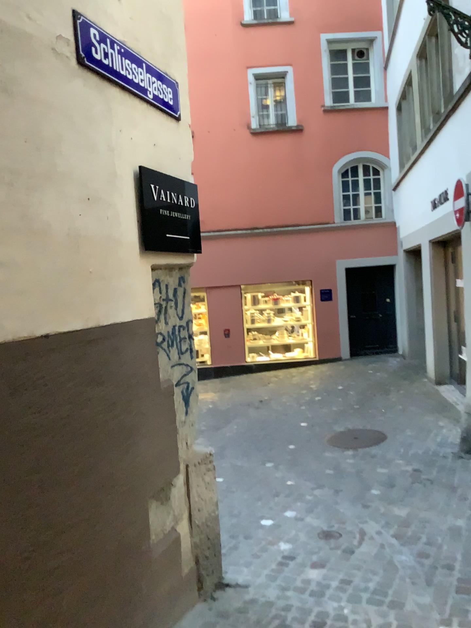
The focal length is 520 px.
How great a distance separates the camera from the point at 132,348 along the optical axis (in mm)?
2408

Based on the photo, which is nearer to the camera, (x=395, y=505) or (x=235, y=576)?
(x=235, y=576)

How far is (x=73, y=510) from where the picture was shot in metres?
1.95

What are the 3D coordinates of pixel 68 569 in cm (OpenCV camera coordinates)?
(-60, 96, 191)

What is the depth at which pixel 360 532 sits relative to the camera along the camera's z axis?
3781 mm

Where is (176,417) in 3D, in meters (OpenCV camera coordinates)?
(-0.30, 0.57, 2.71)

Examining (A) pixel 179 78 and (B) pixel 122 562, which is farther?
(A) pixel 179 78

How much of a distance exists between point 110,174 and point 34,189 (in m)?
0.52

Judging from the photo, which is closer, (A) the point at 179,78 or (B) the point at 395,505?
(A) the point at 179,78

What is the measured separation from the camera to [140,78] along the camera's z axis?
2523mm

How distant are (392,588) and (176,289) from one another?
2.10 m

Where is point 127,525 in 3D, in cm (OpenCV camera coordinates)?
(-47, 95, 228)

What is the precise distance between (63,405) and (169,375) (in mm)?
858

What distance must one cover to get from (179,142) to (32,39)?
3.66ft

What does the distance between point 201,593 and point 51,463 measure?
162 centimetres

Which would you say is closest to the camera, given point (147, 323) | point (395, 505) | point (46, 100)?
point (46, 100)

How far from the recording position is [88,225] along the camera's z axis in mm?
2129

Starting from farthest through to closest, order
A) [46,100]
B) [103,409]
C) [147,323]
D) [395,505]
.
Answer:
[395,505] > [147,323] > [103,409] > [46,100]

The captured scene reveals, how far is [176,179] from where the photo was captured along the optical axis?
281cm

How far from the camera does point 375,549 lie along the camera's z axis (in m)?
3.50

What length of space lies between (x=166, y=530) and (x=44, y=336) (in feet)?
4.36

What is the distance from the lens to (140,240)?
97.9 inches

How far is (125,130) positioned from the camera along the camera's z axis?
241cm
